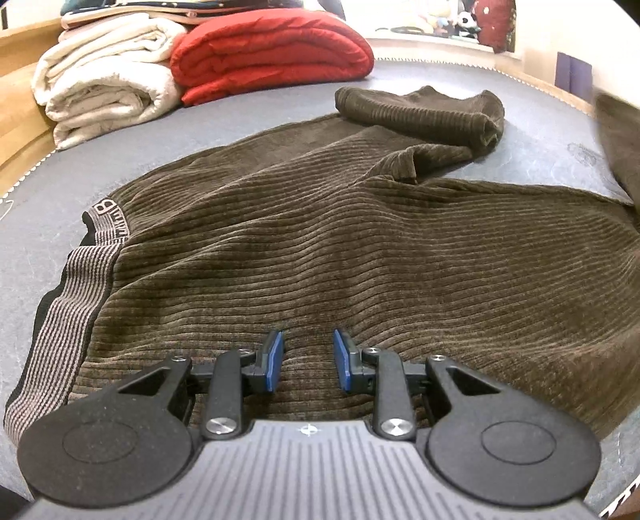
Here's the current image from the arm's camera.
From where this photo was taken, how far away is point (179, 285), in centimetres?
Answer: 18.9
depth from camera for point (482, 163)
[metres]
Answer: 0.317
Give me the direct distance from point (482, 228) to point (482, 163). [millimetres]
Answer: 159
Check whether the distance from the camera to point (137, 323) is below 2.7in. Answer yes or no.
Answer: no
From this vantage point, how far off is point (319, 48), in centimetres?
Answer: 67.4
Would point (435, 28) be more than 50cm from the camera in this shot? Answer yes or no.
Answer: yes
